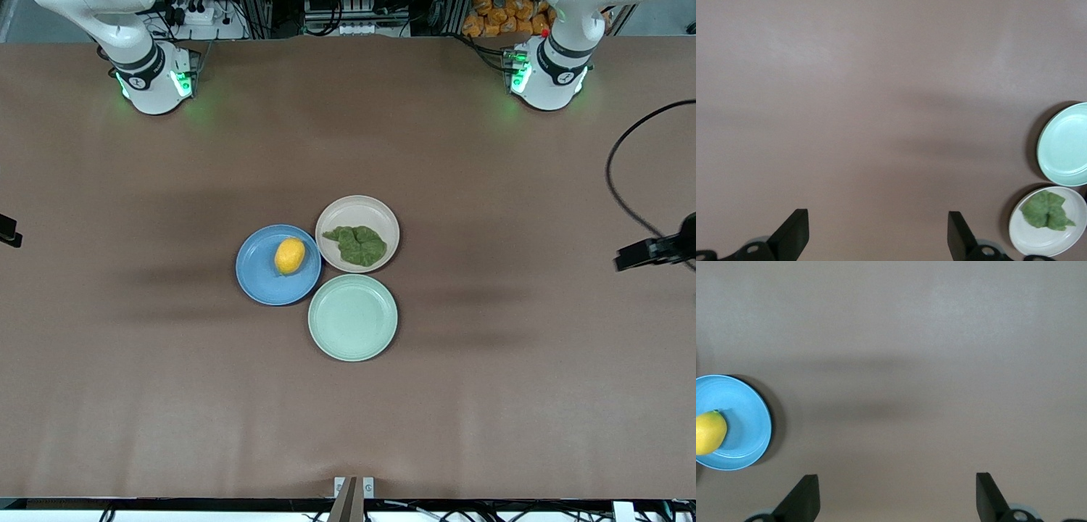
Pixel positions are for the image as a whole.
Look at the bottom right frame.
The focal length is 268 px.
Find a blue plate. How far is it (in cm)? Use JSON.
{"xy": [748, 420], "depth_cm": 53.0}
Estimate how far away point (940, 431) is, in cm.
53.3
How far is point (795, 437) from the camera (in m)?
0.545
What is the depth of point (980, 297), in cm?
48.9
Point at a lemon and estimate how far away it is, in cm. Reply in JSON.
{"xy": [708, 432], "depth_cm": 48.6}
